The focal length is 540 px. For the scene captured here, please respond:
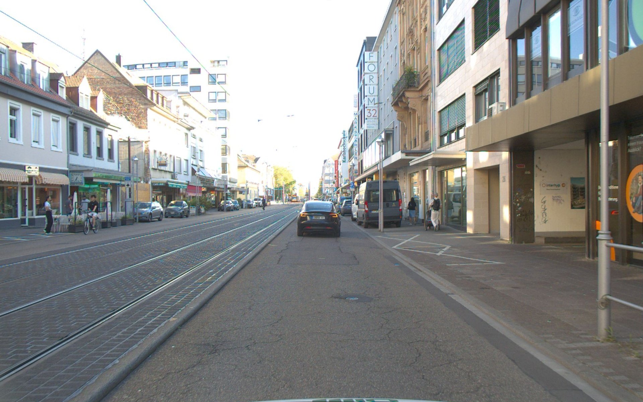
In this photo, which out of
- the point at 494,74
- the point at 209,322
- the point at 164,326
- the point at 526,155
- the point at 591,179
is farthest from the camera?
the point at 494,74

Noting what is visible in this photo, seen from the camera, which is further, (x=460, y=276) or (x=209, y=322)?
(x=460, y=276)

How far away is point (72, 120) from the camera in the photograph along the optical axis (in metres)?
36.8

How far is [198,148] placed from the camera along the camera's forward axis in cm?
7612

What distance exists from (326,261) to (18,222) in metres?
23.8

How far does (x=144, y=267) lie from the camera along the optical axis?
11519 millimetres

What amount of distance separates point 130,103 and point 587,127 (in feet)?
160

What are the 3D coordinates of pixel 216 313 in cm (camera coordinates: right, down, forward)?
(-148, 148, 725)

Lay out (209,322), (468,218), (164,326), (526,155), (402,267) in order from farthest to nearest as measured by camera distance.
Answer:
(468,218) > (526,155) > (402,267) > (209,322) > (164,326)

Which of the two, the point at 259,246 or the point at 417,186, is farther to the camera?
the point at 417,186

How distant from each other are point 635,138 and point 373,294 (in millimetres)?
8352

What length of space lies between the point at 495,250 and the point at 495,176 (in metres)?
8.29

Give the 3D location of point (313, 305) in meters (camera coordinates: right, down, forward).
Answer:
(-0.18, 1.48, 7.82)

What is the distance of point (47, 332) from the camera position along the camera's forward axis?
5.93 m

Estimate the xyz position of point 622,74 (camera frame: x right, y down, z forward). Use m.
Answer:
(4.94, -1.96, 9.03)

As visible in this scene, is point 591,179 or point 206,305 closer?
point 206,305

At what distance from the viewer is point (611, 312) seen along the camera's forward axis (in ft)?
23.0

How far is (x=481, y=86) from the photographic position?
2196 cm

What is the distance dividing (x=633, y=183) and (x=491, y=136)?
4.86m

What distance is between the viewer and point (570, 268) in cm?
1113

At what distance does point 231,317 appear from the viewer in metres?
7.08

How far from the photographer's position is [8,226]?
28.8 meters

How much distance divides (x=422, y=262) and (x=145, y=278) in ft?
21.0
